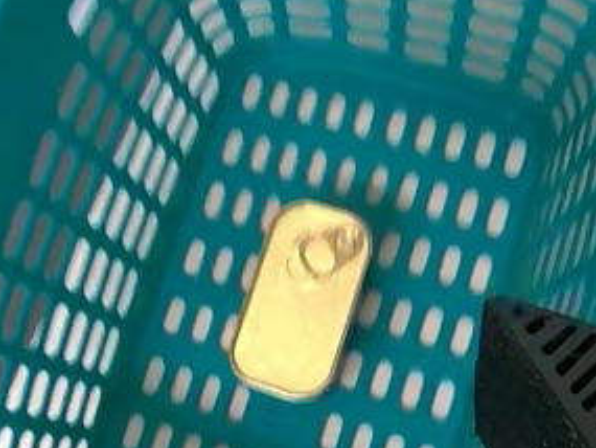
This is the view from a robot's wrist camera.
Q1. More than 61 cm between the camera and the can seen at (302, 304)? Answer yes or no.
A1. no

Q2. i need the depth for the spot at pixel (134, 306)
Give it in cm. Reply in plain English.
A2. The z-distance from the camera to the spot at pixel (134, 306) is 46.9 cm.

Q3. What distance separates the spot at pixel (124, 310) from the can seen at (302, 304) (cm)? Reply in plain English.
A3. The Euclidean distance from the spot at pixel (124, 310) to the can seen at (302, 304) measures 10.6 cm.

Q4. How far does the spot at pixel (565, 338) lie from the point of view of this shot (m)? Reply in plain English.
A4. The camera is separated from the spot at pixel (565, 338) by 0.114 m.

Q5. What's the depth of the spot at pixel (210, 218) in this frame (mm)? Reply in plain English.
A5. The spot at pixel (210, 218) is at a depth of 503 mm.

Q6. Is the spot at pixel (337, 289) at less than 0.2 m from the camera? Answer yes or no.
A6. no

